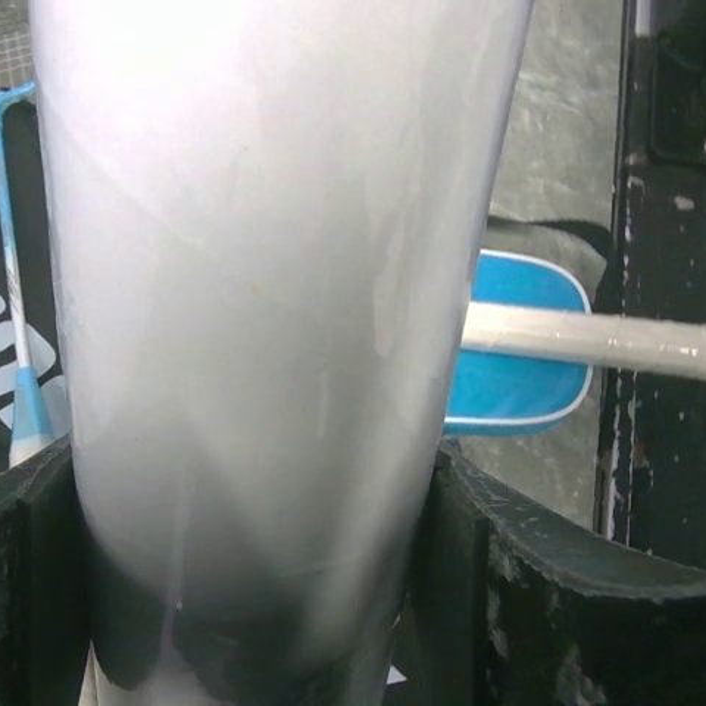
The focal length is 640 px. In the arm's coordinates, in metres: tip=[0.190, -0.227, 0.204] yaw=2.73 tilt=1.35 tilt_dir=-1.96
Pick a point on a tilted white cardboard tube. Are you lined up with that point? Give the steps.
Tilted white cardboard tube: pixel (268, 222)
Where the gripper would land if lowered vertically: (260, 431)
Gap right in the picture: about 0.013 m
Gap up in the picture: about -0.009 m (measured in the arm's xy plane; from this camera angle, the point appears above the landing spot)
Picture right, in the arm's axes = (cos(yaw), sin(yaw)) = (cos(2.73), sin(2.73)) = (-0.916, 0.400)
Picture up, in the arm's axes = (-sin(yaw), cos(yaw)) = (-0.400, -0.916)
Move = gap right * picture right + gap up * picture up = 0.013 * (-0.916, 0.400) + (-0.009) * (-0.400, -0.916) = (-0.008, 0.013) m
New position = tip + move = (0.190, -0.227) + (-0.008, 0.013) = (0.182, -0.214) m
Length of the move = sqrt((-0.008)^2 + 0.013^2) = 0.015 m
Lined up (within 0.02 m)? 0.015 < 0.02, so yes
